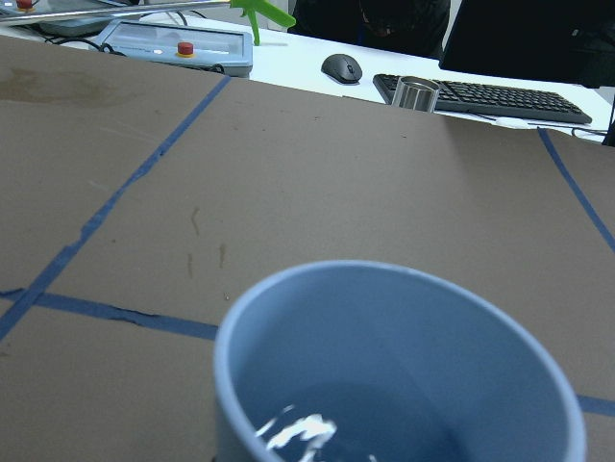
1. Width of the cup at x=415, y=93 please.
My estimate is 0.061 meters.
